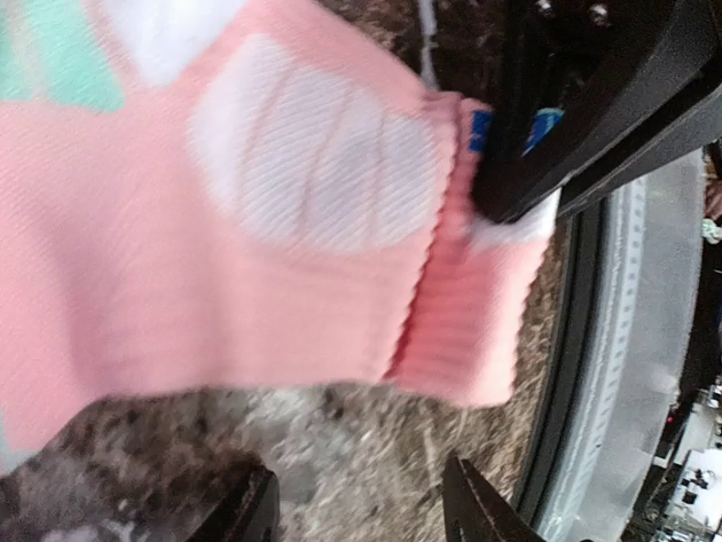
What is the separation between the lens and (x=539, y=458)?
188 mm

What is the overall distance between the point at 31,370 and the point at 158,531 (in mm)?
56

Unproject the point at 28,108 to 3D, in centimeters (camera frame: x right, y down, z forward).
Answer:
(-5.8, -2.9, 4.7)

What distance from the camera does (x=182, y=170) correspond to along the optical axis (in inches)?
2.51

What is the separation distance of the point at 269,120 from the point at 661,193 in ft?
1.117

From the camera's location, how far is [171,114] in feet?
0.204

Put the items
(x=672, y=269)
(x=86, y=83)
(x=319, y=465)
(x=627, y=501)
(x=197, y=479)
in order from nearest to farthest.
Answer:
(x=86, y=83) → (x=197, y=479) → (x=319, y=465) → (x=672, y=269) → (x=627, y=501)

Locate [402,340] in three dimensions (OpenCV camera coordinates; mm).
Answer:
(11, 18, 101)

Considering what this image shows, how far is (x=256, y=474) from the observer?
0.280 ft

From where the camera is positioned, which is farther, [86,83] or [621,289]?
[621,289]

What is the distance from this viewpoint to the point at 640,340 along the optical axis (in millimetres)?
263

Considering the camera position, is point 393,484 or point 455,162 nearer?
point 455,162

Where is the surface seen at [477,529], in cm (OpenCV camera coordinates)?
(2.3, 4.9, 6.2)

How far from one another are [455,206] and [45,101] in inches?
3.82

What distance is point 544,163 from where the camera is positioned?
0.087 m

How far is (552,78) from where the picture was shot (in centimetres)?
10.6

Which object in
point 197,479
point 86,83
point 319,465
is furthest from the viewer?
point 319,465

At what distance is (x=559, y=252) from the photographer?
0.541 ft

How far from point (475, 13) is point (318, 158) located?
0.094 metres

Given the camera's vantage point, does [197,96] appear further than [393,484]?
No

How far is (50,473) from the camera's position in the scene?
0.062 meters

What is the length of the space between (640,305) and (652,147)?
0.225 metres

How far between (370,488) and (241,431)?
0.177 ft
